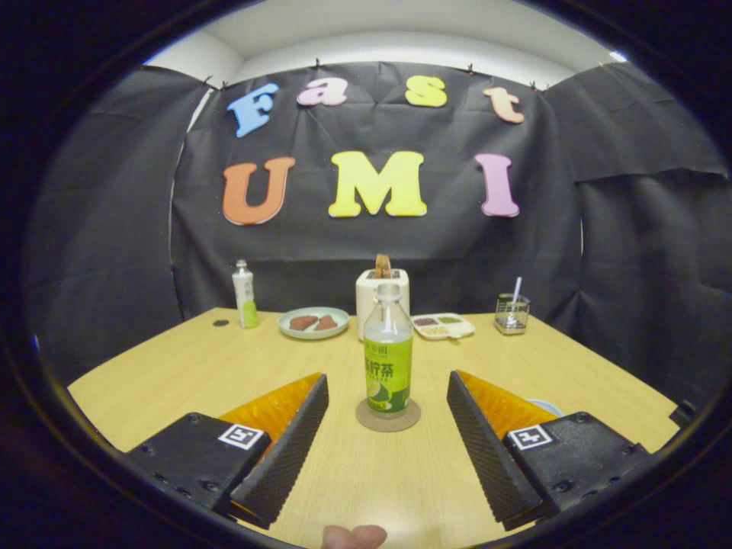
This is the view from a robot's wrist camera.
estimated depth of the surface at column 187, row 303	84.2 cm
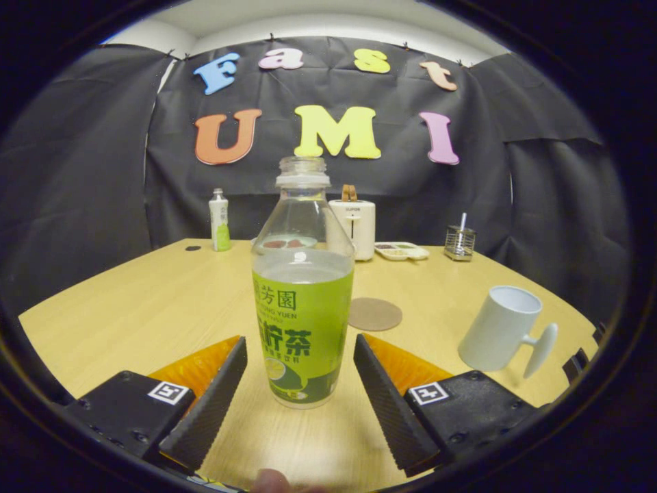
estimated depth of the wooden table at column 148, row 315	23.6 cm
